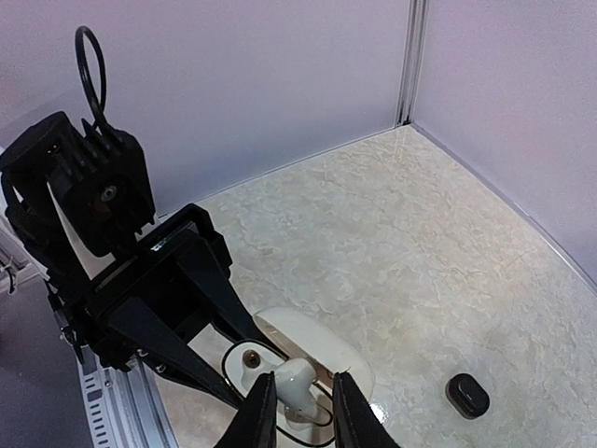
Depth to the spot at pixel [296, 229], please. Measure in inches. ~21.4 inches
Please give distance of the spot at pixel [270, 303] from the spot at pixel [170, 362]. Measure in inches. ~13.2 inches
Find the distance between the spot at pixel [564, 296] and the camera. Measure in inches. ~16.2 inches
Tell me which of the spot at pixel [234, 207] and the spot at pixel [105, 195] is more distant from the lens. the spot at pixel [234, 207]
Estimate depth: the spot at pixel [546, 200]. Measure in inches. ~19.7 inches
